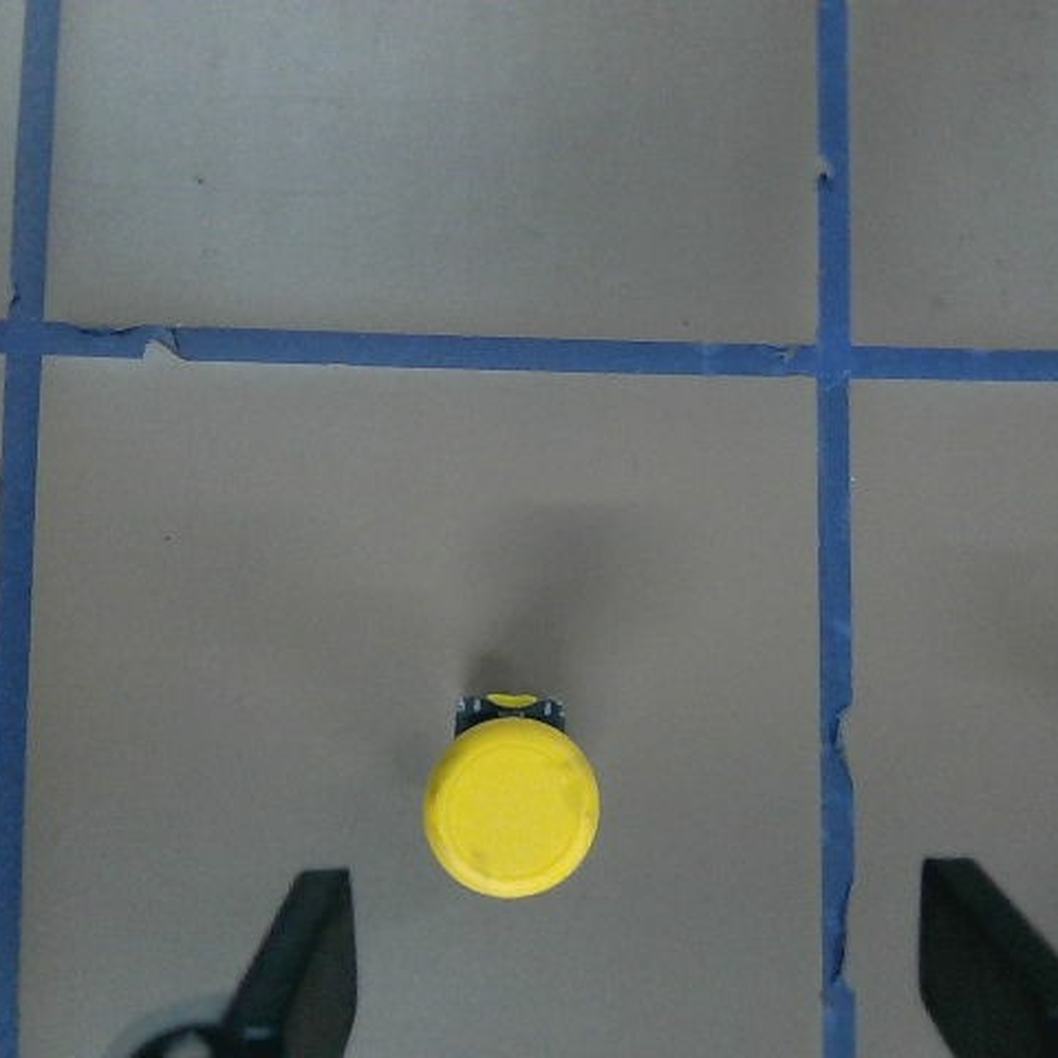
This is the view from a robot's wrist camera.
[request] Jaw opening for the yellow cap located at x=514, y=794?
[reply] 1.5 in
